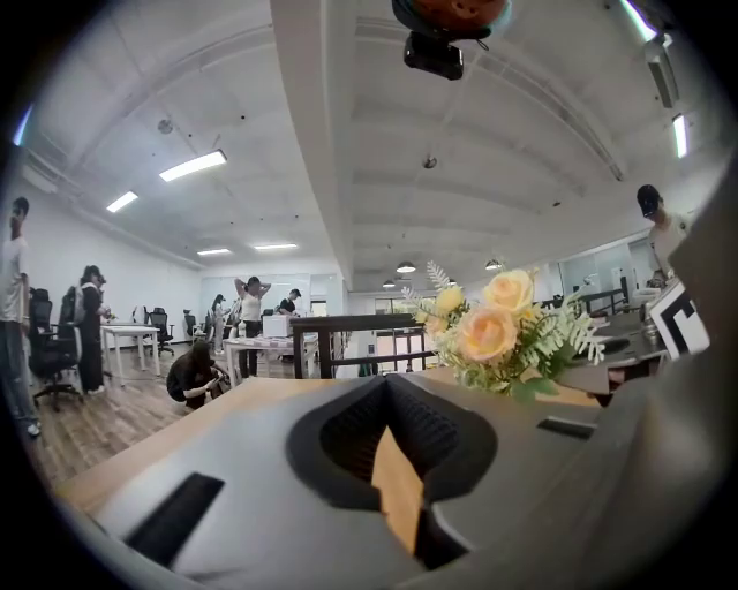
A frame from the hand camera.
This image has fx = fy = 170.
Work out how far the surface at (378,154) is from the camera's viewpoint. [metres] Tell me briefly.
Depth: 2.5 meters.
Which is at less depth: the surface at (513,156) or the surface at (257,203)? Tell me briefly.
I'd say the surface at (513,156).
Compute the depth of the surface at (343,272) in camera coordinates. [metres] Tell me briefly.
The depth is 4.5 meters.
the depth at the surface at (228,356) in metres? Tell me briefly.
I'd estimate 1.6 meters.
